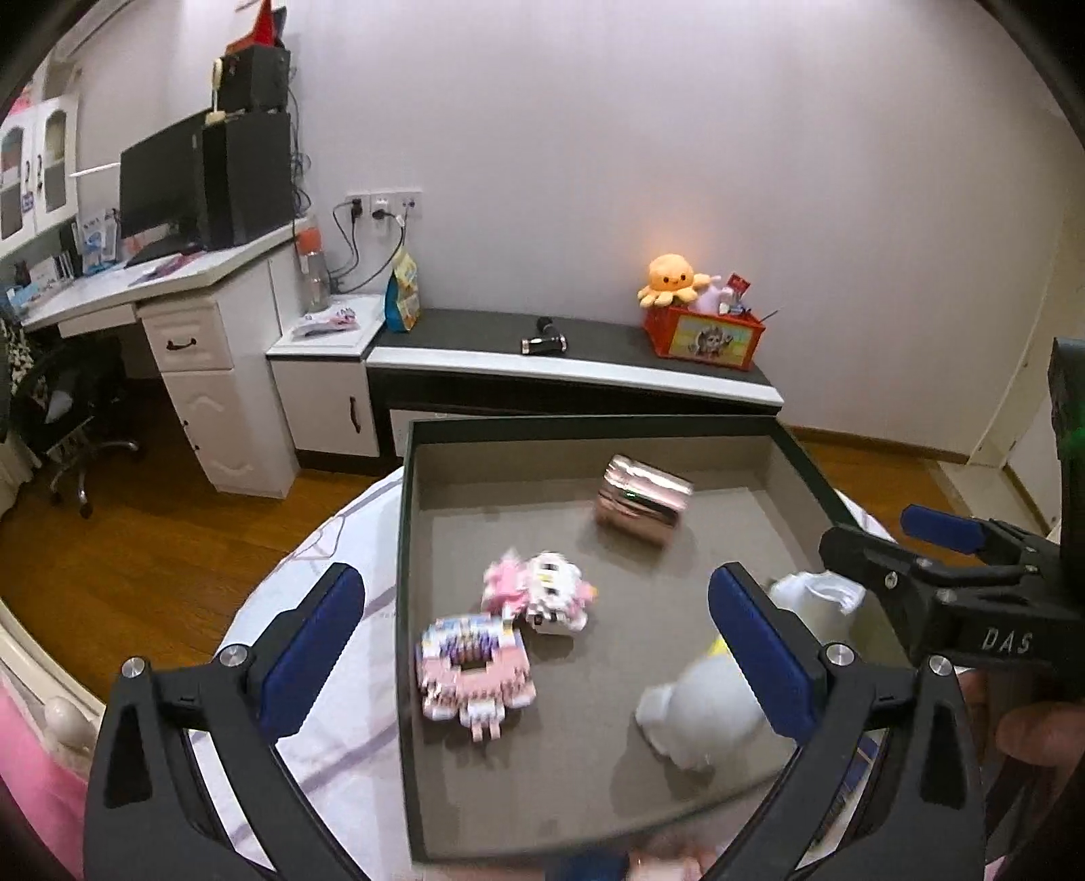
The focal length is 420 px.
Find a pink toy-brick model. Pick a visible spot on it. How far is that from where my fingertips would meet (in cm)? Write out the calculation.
Where the fingertips would meet: at (531, 554), depth ~ 13.1 cm
Pink toy-brick model: at (544, 588), depth ~ 20.2 cm
Forward = object depth - fingertip depth = 20.2 - 13.1 = 7.1 cm
Right of the fingertips ~ 0.6 cm
Down from the fingertips ~ 3.7 cm
Distance = sqrt(forward**2 + right**2 + down**2) = sqrt(7.1**2 + 0.6**2 + 3.7**2) = 8.0 cm
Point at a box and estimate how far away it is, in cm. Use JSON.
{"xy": [725, 341], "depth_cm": 112.2}
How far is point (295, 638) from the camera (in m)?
0.07
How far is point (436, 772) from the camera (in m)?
0.14
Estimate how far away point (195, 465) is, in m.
1.16
